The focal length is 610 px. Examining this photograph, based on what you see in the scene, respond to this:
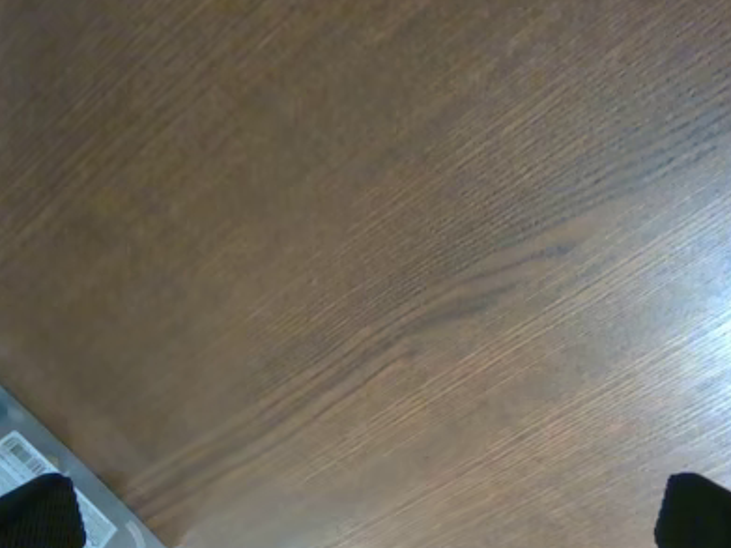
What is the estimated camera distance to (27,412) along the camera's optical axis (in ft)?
1.174

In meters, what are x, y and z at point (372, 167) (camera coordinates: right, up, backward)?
(0.004, 0.053, -0.301)

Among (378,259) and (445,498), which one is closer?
(378,259)

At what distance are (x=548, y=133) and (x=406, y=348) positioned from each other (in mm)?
129

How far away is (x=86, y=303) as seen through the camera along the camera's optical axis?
0.337 metres

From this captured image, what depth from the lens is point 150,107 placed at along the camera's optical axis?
1.004 feet

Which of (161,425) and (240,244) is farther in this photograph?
(161,425)

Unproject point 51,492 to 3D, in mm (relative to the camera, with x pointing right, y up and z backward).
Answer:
(-46, -32, -88)

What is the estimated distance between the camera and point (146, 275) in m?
0.329

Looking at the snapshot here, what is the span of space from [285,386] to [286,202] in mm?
102

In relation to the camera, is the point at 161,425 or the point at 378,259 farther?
the point at 161,425

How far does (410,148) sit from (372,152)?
1.8 cm

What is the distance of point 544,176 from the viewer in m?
0.293

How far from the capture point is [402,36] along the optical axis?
285 mm

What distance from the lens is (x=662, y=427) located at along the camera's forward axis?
12.52 inches

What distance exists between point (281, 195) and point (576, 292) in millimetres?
157

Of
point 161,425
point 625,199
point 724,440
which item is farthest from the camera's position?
point 161,425

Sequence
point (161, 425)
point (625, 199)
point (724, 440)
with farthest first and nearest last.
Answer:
point (161, 425) → point (724, 440) → point (625, 199)

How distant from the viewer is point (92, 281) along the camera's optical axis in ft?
1.094

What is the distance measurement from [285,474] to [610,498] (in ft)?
0.599

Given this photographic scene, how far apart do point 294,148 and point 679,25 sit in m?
0.185

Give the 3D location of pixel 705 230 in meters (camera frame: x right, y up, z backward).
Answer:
(0.163, 0.021, -0.291)

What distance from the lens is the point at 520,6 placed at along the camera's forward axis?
0.906 ft
